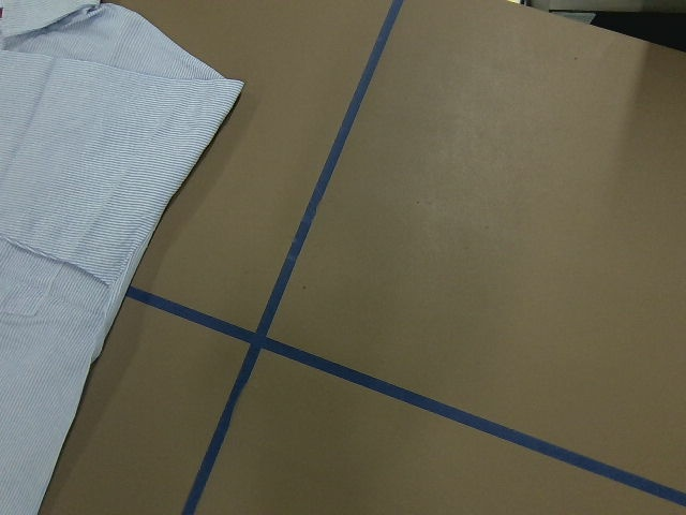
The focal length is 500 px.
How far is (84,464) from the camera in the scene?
1.351ft

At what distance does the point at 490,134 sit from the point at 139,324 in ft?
1.196

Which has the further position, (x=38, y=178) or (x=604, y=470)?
(x=38, y=178)

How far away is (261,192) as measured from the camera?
1.513ft

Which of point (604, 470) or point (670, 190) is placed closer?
point (604, 470)

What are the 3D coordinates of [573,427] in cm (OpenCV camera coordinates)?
(19.1, 14.2, 41.1)

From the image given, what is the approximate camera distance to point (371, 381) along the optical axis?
422 mm

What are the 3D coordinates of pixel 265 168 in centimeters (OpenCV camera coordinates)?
(-7.4, -8.2, 46.6)

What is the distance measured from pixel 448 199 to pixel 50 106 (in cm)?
39.5

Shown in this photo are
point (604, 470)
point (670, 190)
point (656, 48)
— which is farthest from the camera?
point (656, 48)

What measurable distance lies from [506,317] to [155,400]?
0.309 meters

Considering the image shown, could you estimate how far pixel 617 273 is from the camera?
0.438 meters

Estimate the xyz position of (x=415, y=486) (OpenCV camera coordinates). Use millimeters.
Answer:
(58, 188, 403)

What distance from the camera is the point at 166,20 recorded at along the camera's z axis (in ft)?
1.655

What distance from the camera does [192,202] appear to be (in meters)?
0.461

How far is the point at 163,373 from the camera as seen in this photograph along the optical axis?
0.426 meters

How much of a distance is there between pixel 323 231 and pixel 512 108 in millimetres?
217

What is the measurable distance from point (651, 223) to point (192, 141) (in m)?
0.427

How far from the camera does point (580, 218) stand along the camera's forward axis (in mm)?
450

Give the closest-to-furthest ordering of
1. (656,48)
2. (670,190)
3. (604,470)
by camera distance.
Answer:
(604,470)
(670,190)
(656,48)

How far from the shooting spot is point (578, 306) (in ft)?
1.419

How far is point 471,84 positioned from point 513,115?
51 mm
